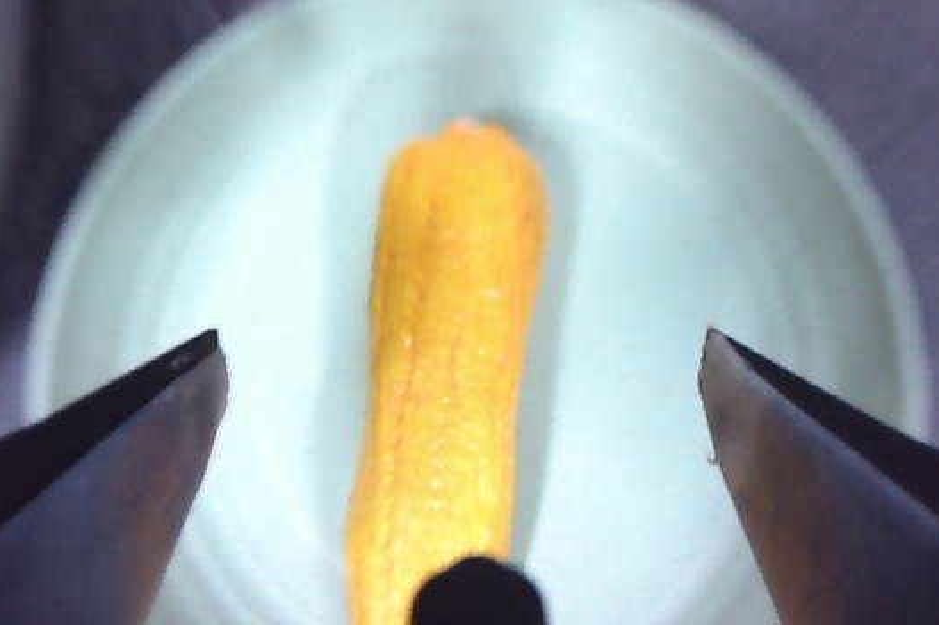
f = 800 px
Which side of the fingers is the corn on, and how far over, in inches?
My estimate is 0.1 inches to the left.
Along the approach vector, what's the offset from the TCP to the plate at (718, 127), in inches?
I'd say 3.0 inches.
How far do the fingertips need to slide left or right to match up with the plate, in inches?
Maybe 2.5 inches to the right.
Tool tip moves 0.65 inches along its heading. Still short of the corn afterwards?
Yes
